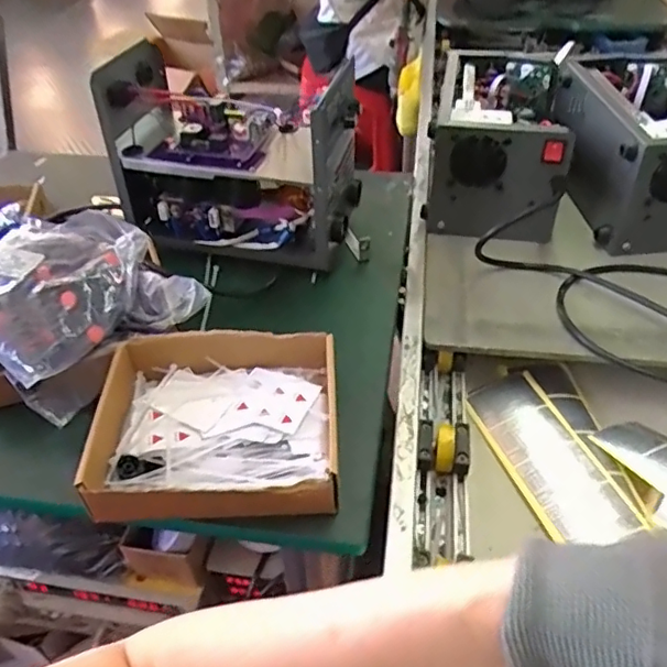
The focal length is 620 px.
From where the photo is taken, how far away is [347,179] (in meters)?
0.824

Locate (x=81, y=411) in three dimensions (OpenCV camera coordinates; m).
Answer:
(-0.253, 0.078, 0.624)

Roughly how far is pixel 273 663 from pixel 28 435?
469 mm

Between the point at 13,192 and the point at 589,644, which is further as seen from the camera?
the point at 13,192

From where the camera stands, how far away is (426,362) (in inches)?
28.25

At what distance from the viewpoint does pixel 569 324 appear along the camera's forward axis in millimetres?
723

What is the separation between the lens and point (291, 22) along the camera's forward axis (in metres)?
2.581

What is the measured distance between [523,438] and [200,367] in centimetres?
36.1

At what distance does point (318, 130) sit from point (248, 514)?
1.307 ft

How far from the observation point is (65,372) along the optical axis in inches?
23.05

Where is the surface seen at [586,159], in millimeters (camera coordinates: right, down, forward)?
(351, -242, 862)

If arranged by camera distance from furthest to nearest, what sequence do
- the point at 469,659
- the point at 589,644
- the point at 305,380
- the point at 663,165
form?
the point at 663,165 → the point at 305,380 → the point at 469,659 → the point at 589,644

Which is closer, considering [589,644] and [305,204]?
[589,644]

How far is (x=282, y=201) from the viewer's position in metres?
0.792

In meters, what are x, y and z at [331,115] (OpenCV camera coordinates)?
(-0.002, -0.238, 0.675)

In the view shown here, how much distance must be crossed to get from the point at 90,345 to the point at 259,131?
14.04 inches

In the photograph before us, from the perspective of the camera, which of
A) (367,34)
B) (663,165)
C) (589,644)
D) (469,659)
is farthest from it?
(367,34)

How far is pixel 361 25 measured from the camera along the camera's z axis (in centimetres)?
186.2

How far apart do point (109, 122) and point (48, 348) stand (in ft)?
0.971

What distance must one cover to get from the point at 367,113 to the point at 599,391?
61.17 inches

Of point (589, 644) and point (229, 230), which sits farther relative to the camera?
point (229, 230)

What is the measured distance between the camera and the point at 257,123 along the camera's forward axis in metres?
0.795

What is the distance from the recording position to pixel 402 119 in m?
1.624
